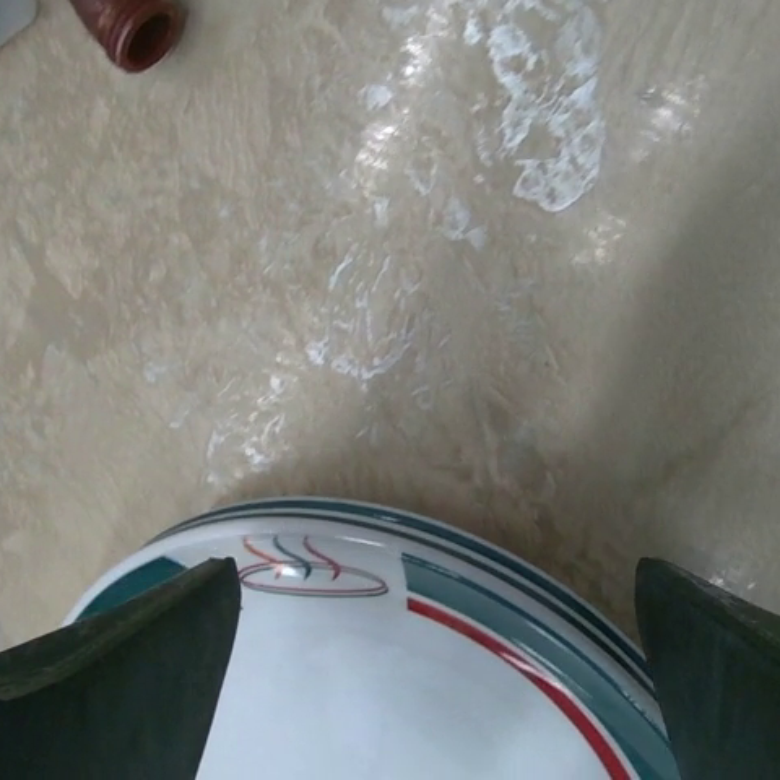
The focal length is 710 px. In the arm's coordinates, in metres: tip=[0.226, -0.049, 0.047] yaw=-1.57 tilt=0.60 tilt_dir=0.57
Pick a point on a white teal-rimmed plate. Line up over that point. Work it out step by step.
White teal-rimmed plate: pixel (429, 665)
Where the gripper would land: (467, 528)
Error right in the image: about -0.011 m
Error up in the image: about -0.041 m
Image right, in the arm's axes = (cos(yaw), sin(yaw)) = (cos(-1.57), sin(-1.57)) = (0.001, -1.000)
Image up, in the arm's axes = (-sin(yaw), cos(yaw)) = (1.000, 0.001)
Move = error right * image right + error up * image up = -0.011 * (0.001, -1.000) + (-0.041) * (1.000, 0.001) = (-0.041, 0.011) m
Target = tip + move = (0.226, -0.049) + (-0.041, 0.011) = (0.185, -0.038) m
Distance to move = sqrt((-0.041)^2 + 0.011^2) = 0.042 m
Already lined up (within 0.02 m)? 0.042 >= 0.02, so no
